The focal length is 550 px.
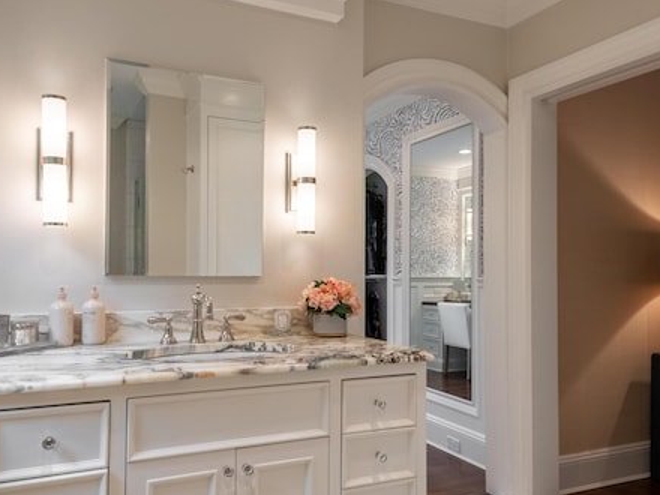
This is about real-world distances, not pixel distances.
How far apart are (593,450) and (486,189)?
165 cm

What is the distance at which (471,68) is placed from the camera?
3002 mm

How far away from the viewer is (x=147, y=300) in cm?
206

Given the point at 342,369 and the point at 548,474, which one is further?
the point at 548,474

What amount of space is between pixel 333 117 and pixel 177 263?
3.09 feet

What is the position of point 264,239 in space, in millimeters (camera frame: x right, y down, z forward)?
(-276, -33, 2292)

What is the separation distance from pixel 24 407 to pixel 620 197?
336 cm

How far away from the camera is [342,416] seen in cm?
174

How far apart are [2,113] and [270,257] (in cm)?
112

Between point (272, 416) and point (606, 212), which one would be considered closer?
point (272, 416)

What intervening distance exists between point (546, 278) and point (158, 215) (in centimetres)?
200

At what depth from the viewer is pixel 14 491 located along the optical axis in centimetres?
129

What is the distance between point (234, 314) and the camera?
2.19m

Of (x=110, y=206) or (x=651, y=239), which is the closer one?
(x=110, y=206)

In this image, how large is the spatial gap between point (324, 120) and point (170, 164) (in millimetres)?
713

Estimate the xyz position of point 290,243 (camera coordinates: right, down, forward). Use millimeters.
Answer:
(-173, -14, 2340)

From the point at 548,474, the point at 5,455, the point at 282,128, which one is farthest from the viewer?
the point at 548,474

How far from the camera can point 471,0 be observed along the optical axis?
9.72 ft

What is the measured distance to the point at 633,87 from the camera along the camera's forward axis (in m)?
3.55

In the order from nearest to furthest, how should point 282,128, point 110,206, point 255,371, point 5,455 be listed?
point 5,455 < point 255,371 < point 110,206 < point 282,128

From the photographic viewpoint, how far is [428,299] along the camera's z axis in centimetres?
439

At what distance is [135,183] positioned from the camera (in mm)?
2045

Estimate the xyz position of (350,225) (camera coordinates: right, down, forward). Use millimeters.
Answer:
(86, -95, 2470)
